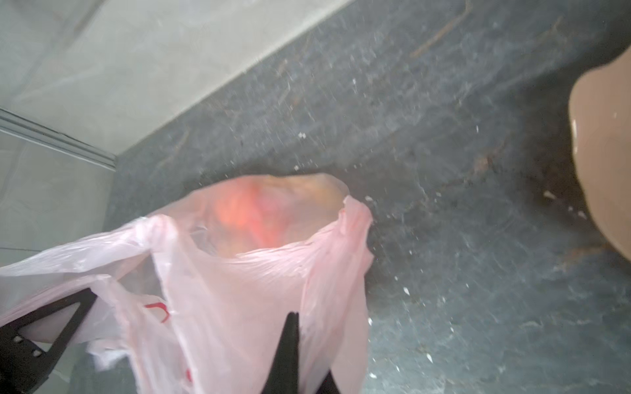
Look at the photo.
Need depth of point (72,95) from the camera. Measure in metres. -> 0.523 m
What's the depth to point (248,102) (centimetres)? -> 44.7 cm
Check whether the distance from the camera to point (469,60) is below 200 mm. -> No
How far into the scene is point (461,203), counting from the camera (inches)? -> 9.1 in
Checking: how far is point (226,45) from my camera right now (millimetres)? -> 460 mm
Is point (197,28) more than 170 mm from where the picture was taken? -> Yes
